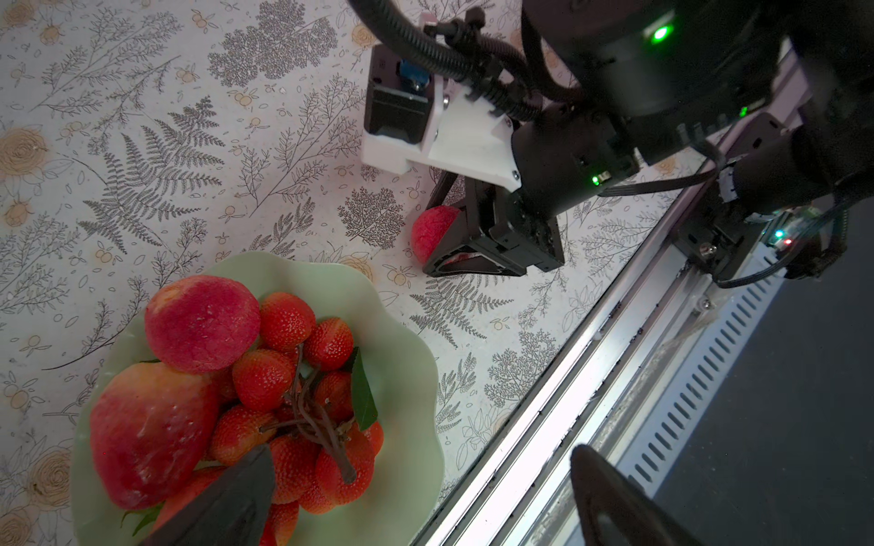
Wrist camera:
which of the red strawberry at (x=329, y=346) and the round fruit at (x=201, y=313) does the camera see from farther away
The red strawberry
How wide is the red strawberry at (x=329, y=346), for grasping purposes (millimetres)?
31 millimetres
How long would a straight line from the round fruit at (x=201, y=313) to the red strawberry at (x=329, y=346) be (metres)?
0.078 metres
